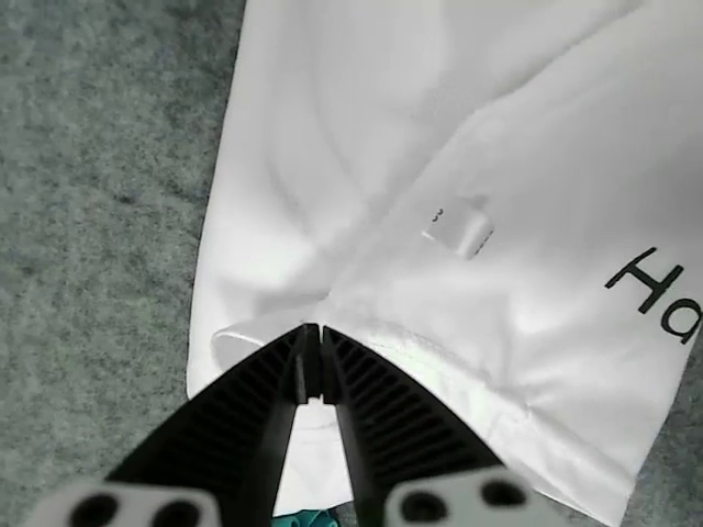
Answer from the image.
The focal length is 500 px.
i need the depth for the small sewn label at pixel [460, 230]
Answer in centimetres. 16.1 cm.
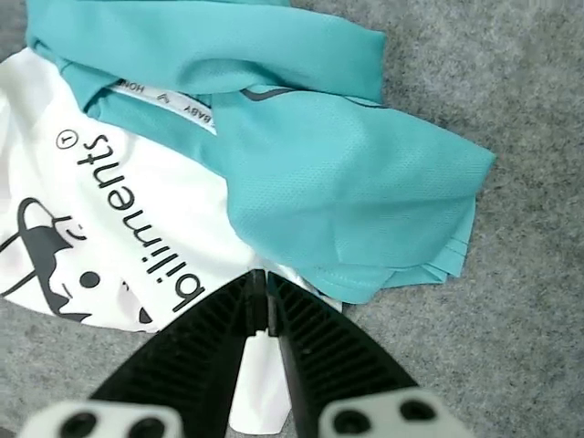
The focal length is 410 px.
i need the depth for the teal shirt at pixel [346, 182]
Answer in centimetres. 17.7 cm.
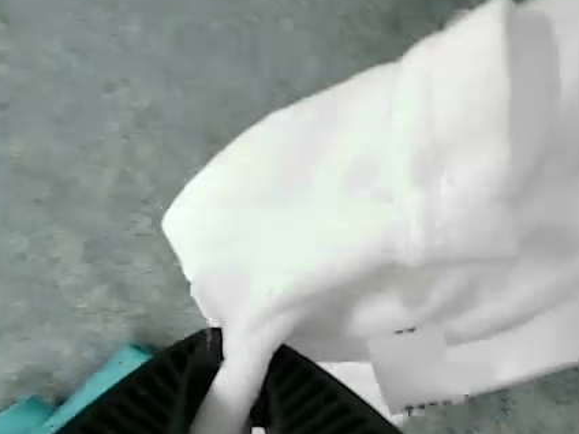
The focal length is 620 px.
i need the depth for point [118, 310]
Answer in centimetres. 32.9 cm.
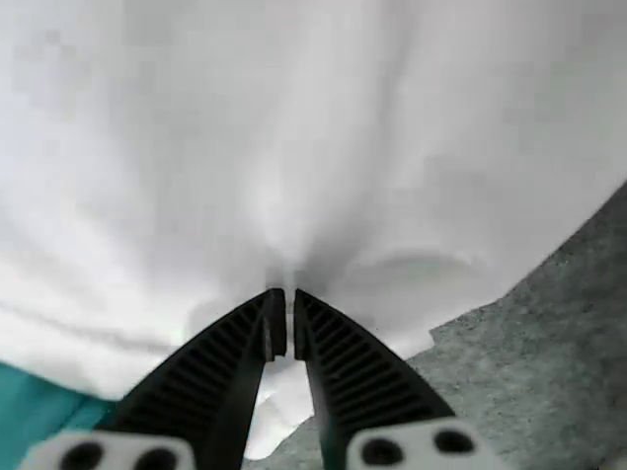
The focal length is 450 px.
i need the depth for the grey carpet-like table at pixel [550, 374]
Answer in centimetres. 18.3 cm.
